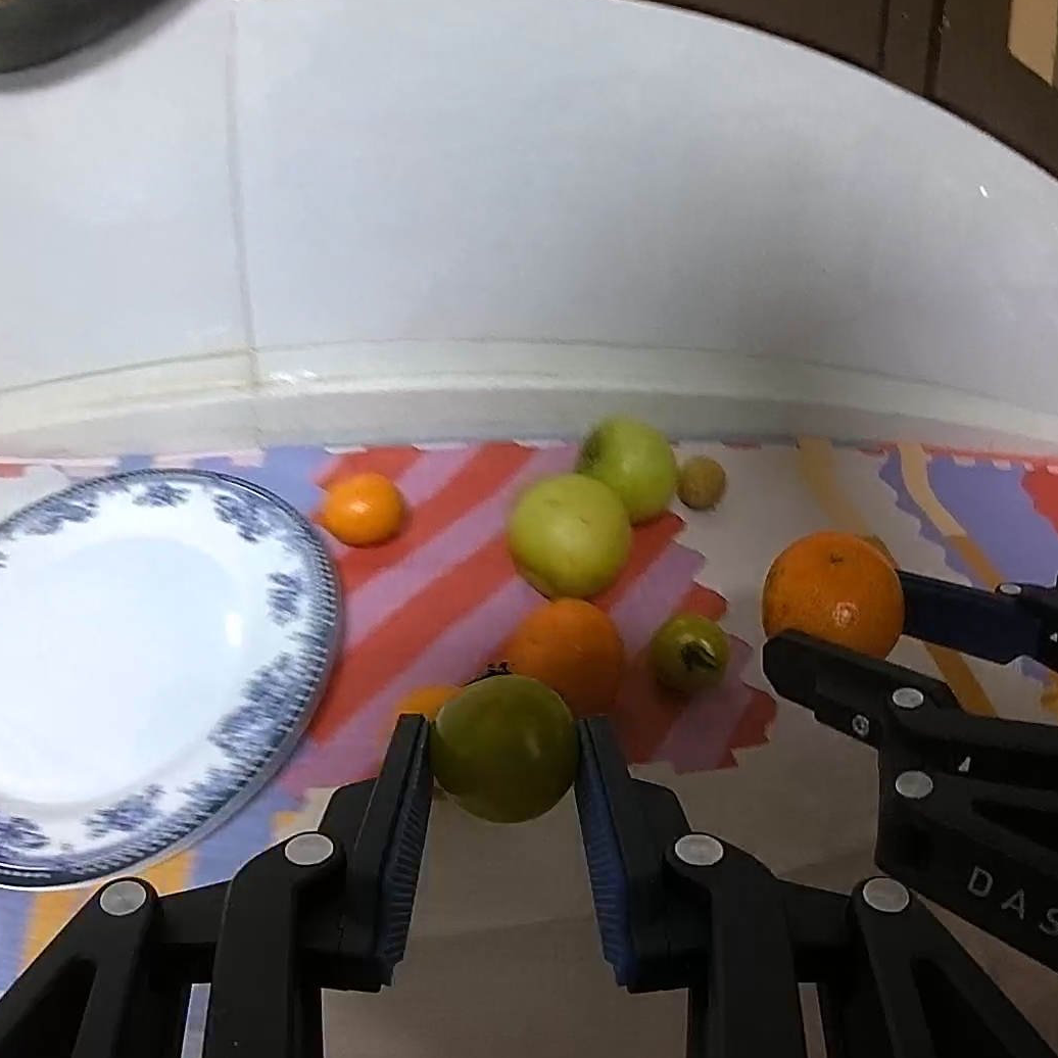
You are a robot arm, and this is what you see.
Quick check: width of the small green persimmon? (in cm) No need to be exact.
3 cm.
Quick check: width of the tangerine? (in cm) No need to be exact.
4 cm.
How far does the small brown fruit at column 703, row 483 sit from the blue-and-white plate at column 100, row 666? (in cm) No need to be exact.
29 cm.
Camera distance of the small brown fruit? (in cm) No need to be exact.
30 cm.
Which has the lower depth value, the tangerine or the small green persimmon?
The small green persimmon.
